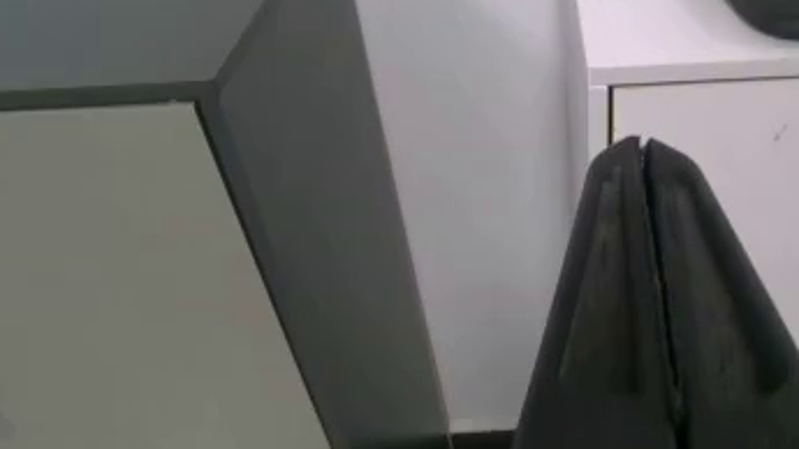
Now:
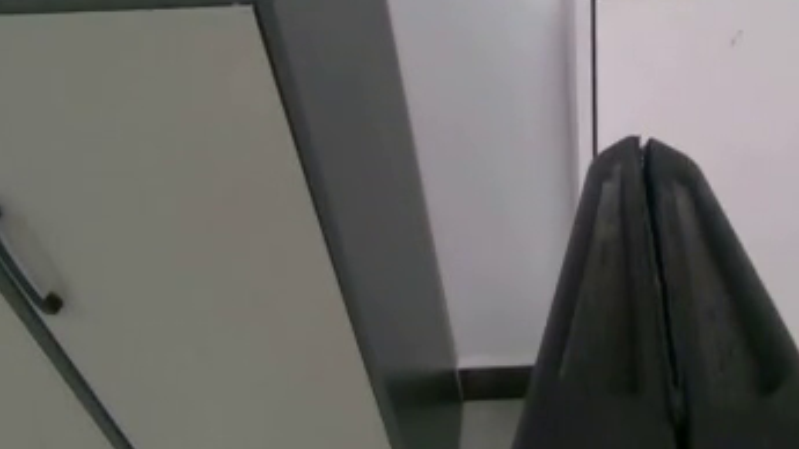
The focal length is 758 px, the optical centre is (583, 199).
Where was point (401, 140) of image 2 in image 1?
[384, 208]
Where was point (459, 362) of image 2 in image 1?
[451, 426]
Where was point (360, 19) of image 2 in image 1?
[333, 87]
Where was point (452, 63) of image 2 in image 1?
[441, 122]
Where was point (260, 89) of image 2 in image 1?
[207, 195]
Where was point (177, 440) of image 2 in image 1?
out of view
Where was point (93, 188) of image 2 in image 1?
[14, 304]
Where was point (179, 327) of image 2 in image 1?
[129, 439]
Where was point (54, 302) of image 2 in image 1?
out of view
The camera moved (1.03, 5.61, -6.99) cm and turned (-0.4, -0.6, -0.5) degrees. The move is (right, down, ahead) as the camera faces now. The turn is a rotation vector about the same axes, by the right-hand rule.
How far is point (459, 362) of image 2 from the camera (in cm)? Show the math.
Same point in image 1: (451, 426)
Lens distortion: small
Without the rotation = (451, 426) rotated by (0.4, 0.6, 0.5) degrees = (457, 419)
Disparity in y = 419 − 362 = 57 px
Pixels from centre = 419 − 199 = 220 px
Depth = (focal length × move down − pixels from centre × move ahead) / disparity = (758 × 5.61 − 220 × (-6.99)) / 57 = (4252.38 − (-1537.8)) / 57 = 5790.18 / 57 = 101.6 cm
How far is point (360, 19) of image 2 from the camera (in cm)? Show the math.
Same point in image 1: (333, 87)
Lens distortion: small
Without the rotation = (333, 87) rotated by (0.4, 0.6, 0.5) degrees = (343, 80)
Disparity in y = 80 − 19 = 61 px
Pixels from centre = 80 − 199 = -119 px
Depth = (focal length × move down − pixels from centre × move ahead) / disparity = (758 × 5.61 − (-119) × (-6.99)) / 61 = (4252.38 − 831.81) / 61 = 3420.57 / 61 = 56.1 cm
